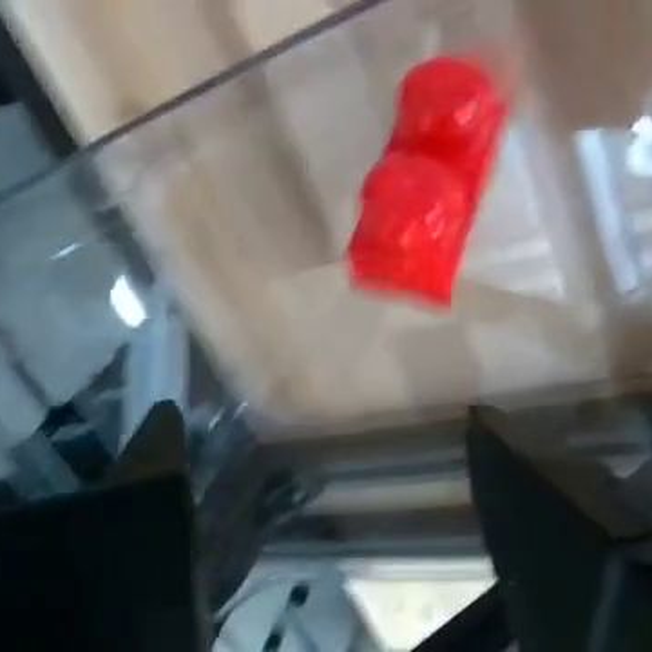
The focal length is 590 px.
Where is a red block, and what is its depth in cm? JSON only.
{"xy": [426, 178], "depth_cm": 16.6}
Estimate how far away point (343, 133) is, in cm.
21.8
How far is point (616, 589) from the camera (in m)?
0.060
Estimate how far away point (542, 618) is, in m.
0.079
